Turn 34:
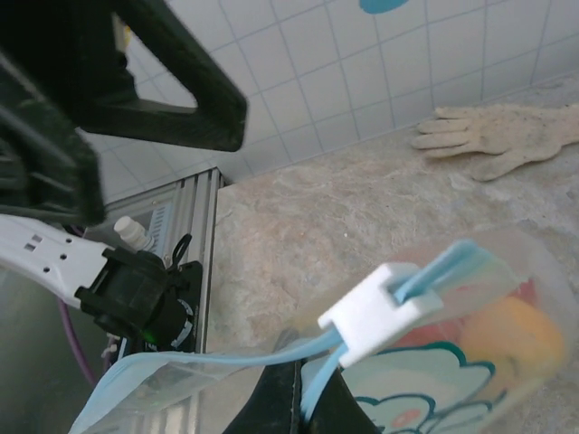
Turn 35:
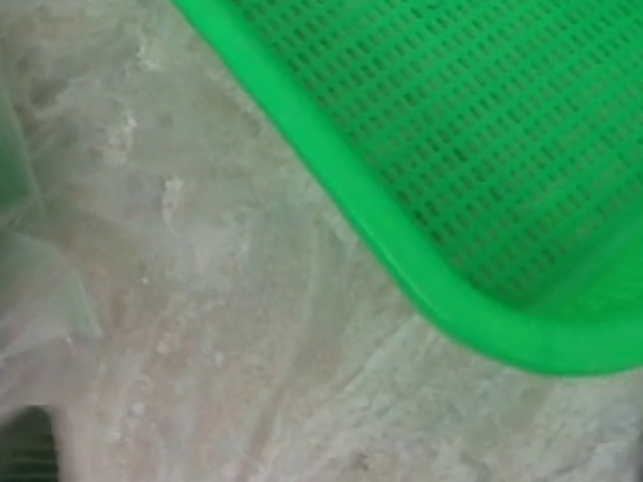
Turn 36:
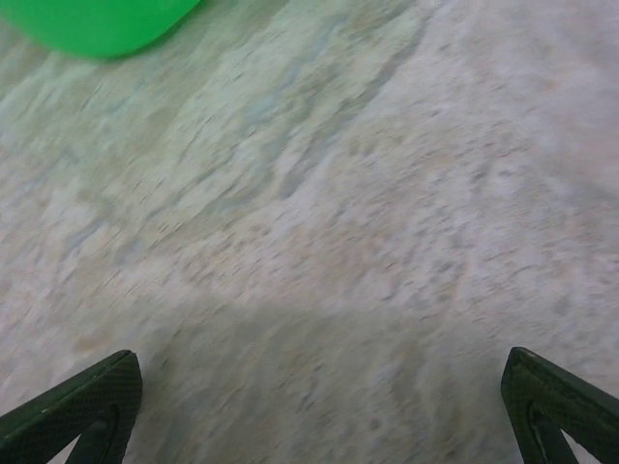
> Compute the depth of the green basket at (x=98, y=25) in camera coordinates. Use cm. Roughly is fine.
12
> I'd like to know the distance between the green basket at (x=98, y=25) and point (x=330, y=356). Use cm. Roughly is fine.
12
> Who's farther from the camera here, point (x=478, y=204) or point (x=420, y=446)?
point (x=478, y=204)
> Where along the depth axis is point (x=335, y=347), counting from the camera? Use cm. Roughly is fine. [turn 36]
10
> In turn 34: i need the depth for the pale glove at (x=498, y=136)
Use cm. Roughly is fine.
49
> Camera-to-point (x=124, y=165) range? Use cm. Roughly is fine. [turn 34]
65
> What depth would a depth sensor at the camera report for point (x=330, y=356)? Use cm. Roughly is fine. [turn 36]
10
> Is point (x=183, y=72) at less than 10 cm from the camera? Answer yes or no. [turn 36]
No
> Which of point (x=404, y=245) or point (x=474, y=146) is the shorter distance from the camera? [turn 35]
point (x=404, y=245)
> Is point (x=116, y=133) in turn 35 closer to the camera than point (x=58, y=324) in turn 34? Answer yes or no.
Yes
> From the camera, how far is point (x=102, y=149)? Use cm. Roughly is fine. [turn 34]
63
